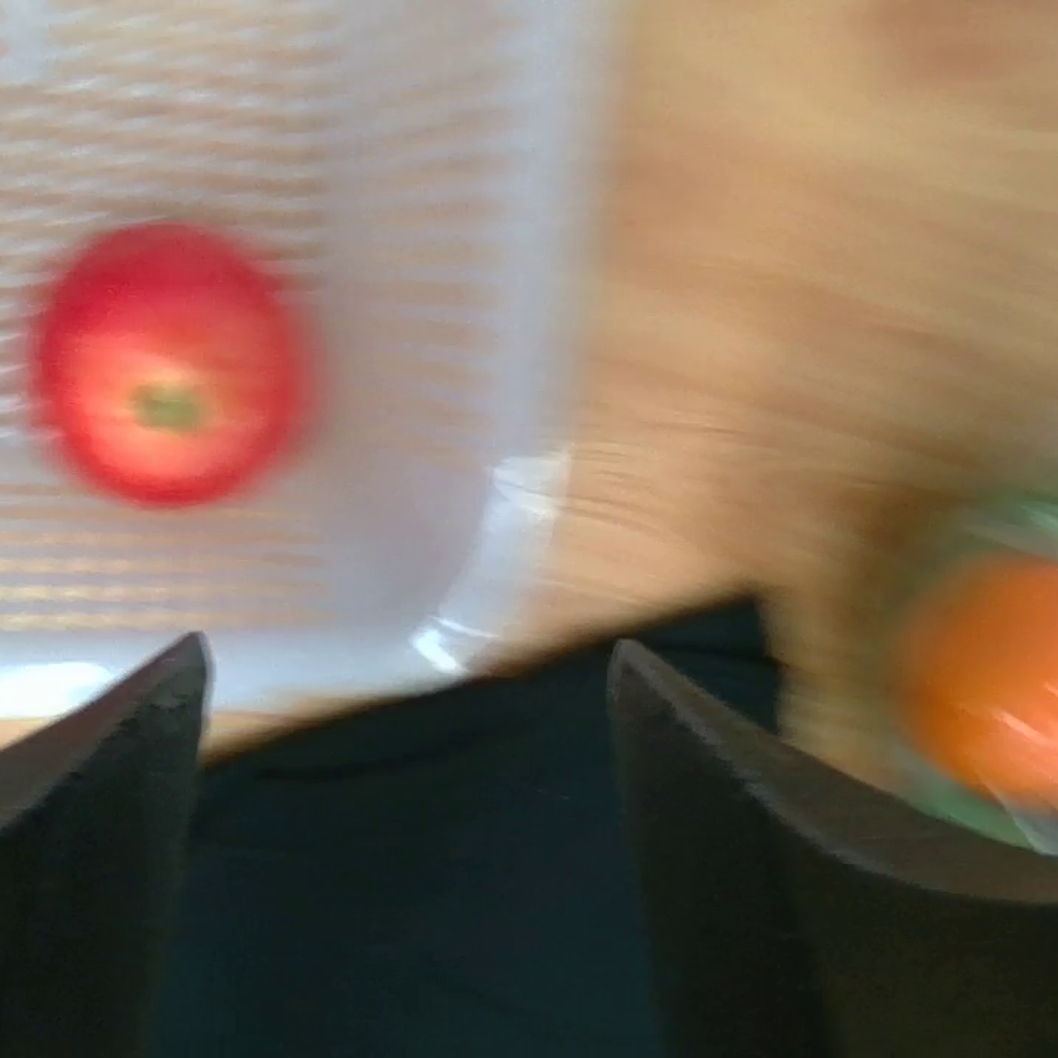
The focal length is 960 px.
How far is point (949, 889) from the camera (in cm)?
6.0
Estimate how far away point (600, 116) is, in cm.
32.5
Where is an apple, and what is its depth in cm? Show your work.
Position in the image: (168, 365)
Opposite edges: (88, 248), (247, 482)
Span in the image = sqrt((247 - 88)**2 + (482 - 248)**2) = 283 px
Real span ~ 7.6 cm
Depth = focal length * real span / span in the image = 960 * 7.6 / 283 = 25.8 cm
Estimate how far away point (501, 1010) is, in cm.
38.3
